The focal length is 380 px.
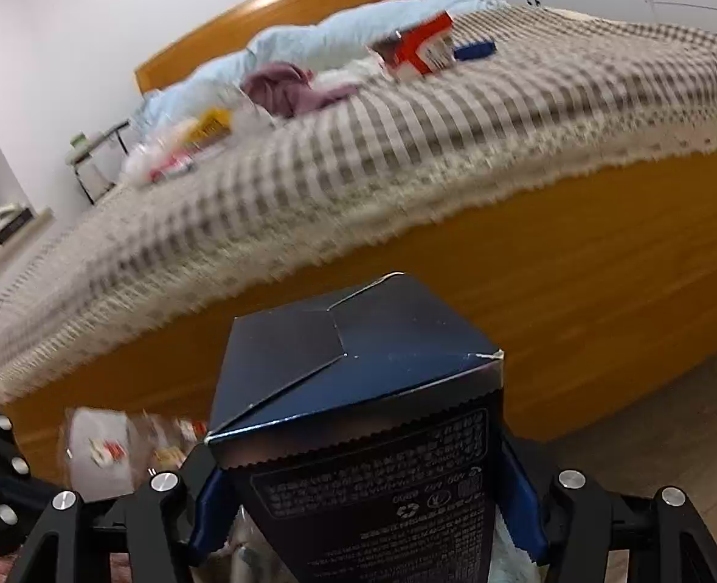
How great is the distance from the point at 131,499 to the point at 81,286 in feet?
0.798

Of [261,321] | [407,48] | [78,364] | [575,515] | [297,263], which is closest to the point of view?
[575,515]

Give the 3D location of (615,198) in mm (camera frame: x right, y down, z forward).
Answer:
(165, -62, 196)

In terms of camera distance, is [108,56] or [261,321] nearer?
[261,321]

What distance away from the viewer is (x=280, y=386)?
0.085m

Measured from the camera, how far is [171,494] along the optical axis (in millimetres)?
67

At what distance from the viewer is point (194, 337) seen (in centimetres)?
24.0

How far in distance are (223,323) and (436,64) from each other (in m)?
0.287

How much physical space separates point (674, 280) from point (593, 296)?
0.102 meters

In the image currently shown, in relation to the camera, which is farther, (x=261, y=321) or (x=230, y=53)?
(x=230, y=53)

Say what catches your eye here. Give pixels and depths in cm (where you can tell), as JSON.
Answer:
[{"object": "clear-lined bin", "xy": [511, 575]}, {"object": "dark blue carton", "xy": [371, 489], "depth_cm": 8.1}]

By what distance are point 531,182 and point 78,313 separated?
0.330 m

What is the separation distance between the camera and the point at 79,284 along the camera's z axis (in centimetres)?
23.6

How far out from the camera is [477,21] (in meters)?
0.709

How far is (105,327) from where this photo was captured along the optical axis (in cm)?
23.2

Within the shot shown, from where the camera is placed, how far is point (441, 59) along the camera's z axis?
29.4 centimetres

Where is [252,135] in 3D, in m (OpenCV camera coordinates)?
(-0.098, -0.144, 0.315)

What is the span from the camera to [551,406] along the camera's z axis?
333 millimetres
